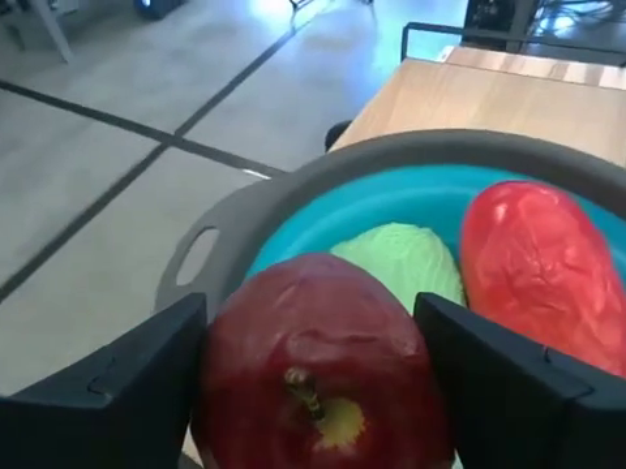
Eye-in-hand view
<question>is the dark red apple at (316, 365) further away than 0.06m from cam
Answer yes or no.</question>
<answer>Yes.</answer>
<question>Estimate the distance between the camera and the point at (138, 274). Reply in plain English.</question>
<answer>The point at (138, 274) sits about 1.54m away.</answer>
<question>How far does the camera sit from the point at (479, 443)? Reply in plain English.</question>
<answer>About 0.08m from the camera.</answer>
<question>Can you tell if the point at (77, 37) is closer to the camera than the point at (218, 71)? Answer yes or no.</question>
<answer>No.</answer>
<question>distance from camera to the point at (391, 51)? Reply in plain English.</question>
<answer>Roughly 2.39m from the viewpoint.</answer>
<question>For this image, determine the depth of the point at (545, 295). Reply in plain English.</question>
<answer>The depth is 0.16m.</answer>
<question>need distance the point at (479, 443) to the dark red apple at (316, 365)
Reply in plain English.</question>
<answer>Roughly 0.03m.</answer>
